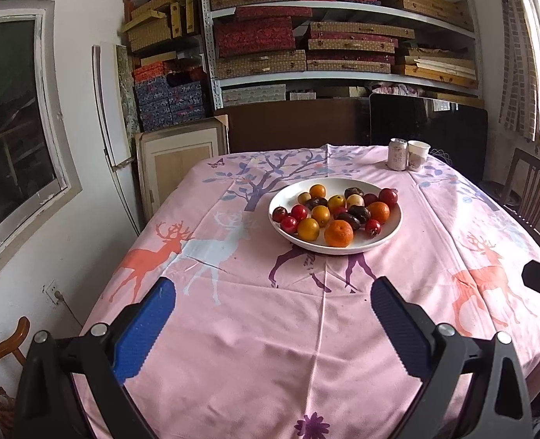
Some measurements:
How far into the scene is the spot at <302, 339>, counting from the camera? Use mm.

The depth is 256 mm.

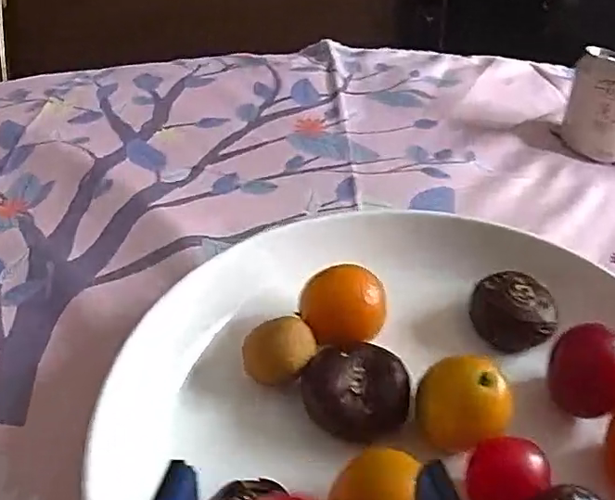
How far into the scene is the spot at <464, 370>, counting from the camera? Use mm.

The depth is 191 mm.

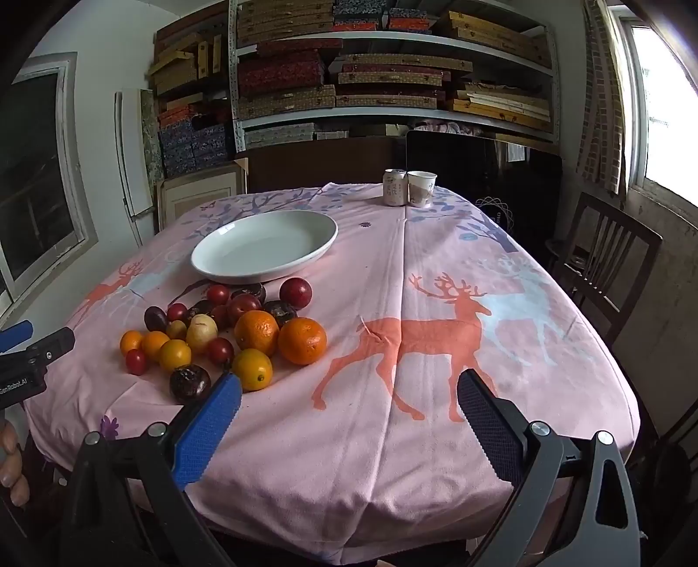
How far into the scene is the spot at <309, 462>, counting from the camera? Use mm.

The depth is 157 mm.

